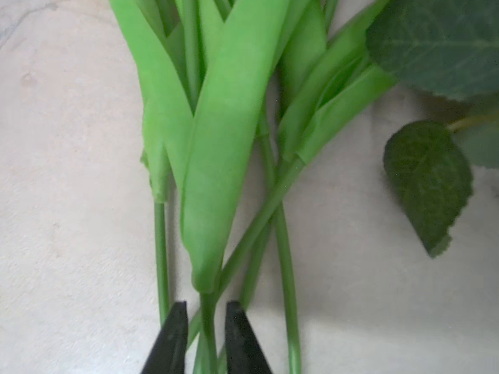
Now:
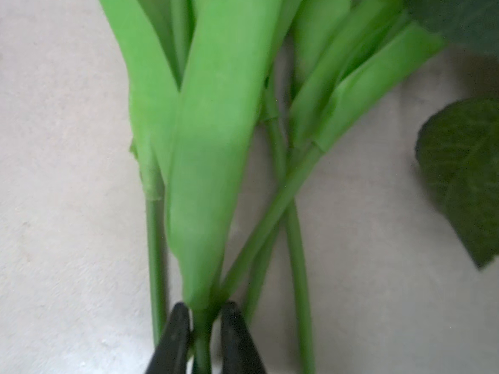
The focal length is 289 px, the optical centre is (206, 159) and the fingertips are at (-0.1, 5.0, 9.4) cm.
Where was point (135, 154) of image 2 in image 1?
[146, 164]
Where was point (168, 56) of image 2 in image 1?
[184, 85]
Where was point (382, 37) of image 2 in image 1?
[352, 71]
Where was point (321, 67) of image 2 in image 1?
[303, 94]
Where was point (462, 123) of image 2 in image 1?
[414, 140]
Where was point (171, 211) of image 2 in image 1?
[185, 211]
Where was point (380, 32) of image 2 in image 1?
[350, 66]
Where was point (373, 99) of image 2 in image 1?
[344, 121]
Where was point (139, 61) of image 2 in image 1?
[160, 88]
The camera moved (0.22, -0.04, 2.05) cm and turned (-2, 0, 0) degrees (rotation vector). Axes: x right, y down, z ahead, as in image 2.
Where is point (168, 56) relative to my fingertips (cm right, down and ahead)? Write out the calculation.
Match in image 1: (184, 85)
Lens distortion: small
With the camera's turn undone = (184, 85) rotated by (2, 0, 0) degrees = (184, 74)
Shift in y = 74 - 56 = 18 px
Pixels from centre = 74 - 159 = -85 px
Depth = (focal length * move down - pixels from centre * move ahead) / shift = (289 * (-0.04) - (-85) * 2.05) / 18 = (-11.56 - (-174.25)) / 18 = 162.69 / 18 = 9.0 cm
Right of the camera: about -1.2 cm
Down from the camera: about -3.0 cm
Offset = (right, down, depth) - fingertips = (-1.2, -3.0, 9.0) - (-0.1, 5.0, 9.4) = (-1.1, -8.0, -0.4) cm
Is that point where the fingertips would close? no
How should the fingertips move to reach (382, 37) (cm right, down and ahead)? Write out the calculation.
Match in image 1: (352, 71)
Lens distortion: small
With the camera's turn undone = (352, 71) rotated by (2, 0, 0) degrees = (354, 60)
Shift in x = 354 - 382 = -28 px
Pixels from centre = 354 - 206 = 148 px
Depth = (focal length * move right - pixels from centre * move ahead) / shift = (289 * 0.22 - 148 * 2.05) / (-28) = (63.58 - 303.4) / (-28) = -239.82 / (-28) = 8.6 cm
Right of the camera: about 5.2 cm
Down from the camera: about -3.4 cm
Offset = (right, down, depth) - fingertips = (5.2, -3.4, 8.6) - (-0.1, 5.0, 9.4) = (5.3, -8.4, -0.8) cm
Is that point where the fingertips would close? no
